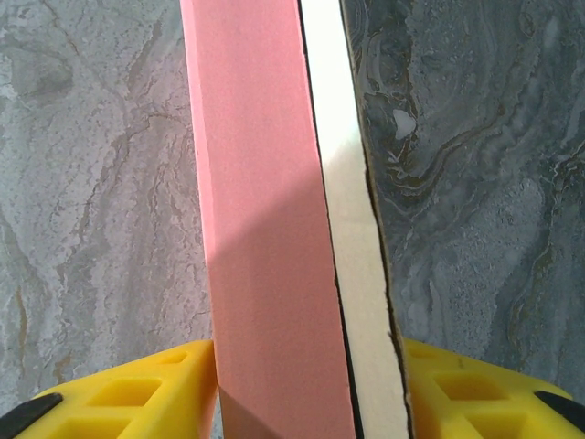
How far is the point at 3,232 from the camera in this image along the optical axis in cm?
17.4

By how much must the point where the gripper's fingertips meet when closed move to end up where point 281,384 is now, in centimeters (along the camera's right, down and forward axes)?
(-0.3, -0.4, -2.6)

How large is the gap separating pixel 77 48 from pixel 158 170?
79 millimetres

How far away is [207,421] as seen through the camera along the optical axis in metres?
0.087

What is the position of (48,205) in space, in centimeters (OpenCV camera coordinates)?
(-12.5, -0.7, 18.1)

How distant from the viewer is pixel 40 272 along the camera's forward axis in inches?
6.95

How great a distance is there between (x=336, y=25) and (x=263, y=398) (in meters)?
0.074

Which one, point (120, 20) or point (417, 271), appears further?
point (417, 271)

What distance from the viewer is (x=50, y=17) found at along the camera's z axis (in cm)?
19.2

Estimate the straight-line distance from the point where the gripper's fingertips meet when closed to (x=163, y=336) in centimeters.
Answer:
12.2

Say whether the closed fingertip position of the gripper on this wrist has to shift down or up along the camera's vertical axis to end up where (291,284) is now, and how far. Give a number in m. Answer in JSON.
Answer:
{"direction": "up", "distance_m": 0.023}

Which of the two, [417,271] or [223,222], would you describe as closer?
[223,222]

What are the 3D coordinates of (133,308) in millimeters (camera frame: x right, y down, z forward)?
(-84, 47, 187)

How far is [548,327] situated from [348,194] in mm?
282

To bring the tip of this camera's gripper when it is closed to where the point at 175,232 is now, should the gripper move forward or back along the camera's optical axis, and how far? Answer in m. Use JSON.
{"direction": "forward", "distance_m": 0.104}

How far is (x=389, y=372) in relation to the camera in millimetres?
62

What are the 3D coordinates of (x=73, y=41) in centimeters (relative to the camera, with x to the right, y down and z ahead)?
(-12.1, -9.8, 19.3)

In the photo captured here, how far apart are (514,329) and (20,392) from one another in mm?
302

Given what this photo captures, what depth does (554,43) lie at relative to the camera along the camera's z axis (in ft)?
0.992

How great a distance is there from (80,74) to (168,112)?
0.161 ft

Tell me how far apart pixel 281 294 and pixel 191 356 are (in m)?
0.029

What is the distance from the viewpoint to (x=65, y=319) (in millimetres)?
177

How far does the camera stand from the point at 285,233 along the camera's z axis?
0.228 ft

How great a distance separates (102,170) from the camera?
0.190 m

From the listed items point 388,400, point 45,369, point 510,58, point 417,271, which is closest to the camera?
point 388,400

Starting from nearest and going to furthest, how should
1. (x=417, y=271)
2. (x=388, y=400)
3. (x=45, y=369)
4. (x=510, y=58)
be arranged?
(x=388, y=400)
(x=45, y=369)
(x=417, y=271)
(x=510, y=58)

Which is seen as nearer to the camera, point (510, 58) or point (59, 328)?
point (59, 328)
